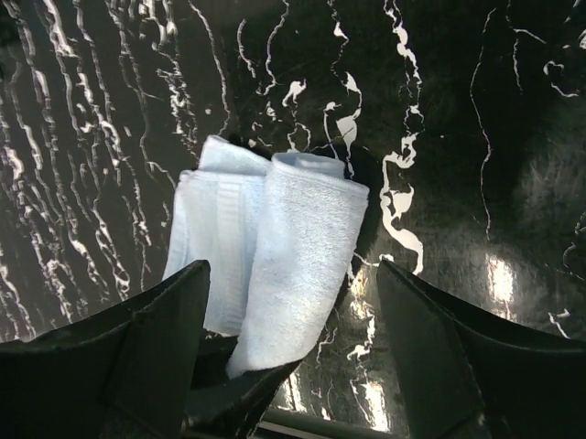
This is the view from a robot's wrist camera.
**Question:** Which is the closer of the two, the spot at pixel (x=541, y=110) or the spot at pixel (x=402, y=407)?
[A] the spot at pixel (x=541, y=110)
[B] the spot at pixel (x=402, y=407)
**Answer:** A

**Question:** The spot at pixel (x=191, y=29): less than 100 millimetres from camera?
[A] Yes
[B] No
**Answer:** B

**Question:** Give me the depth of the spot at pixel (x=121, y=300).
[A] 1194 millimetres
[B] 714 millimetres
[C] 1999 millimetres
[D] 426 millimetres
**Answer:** D

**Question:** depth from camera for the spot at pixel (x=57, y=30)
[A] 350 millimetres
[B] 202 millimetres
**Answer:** A

